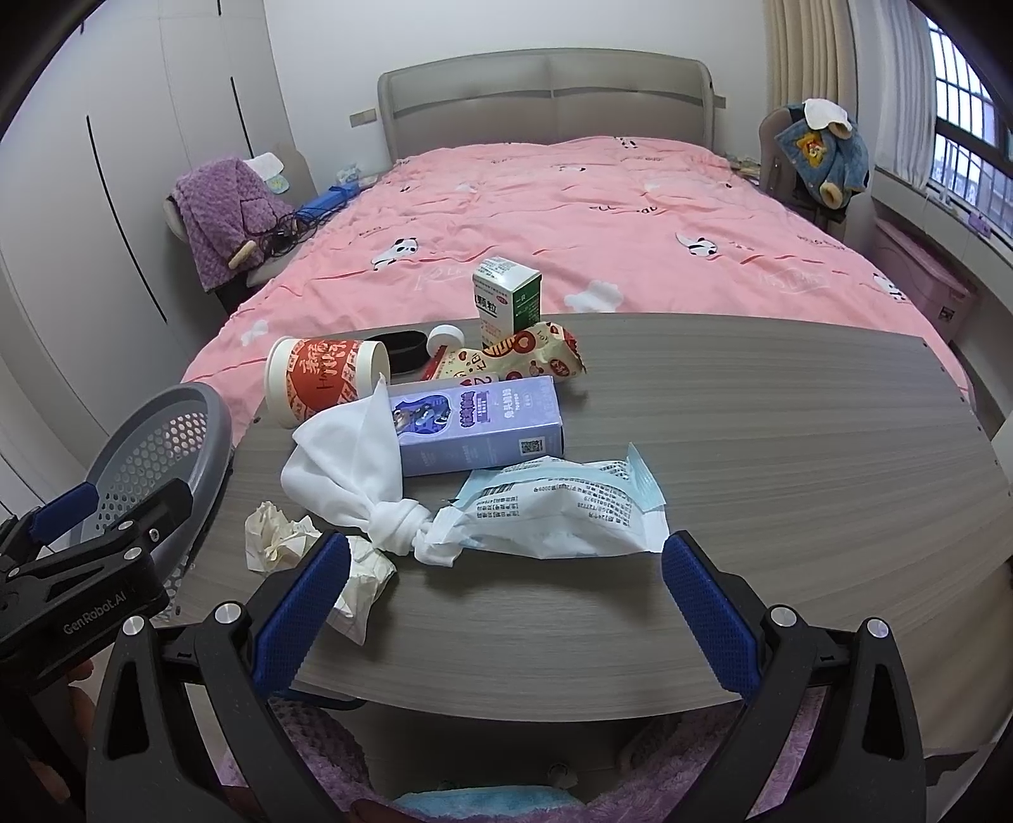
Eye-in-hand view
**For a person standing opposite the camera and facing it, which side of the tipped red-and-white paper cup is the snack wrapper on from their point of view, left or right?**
left

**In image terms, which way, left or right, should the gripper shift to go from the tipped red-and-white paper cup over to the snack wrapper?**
right

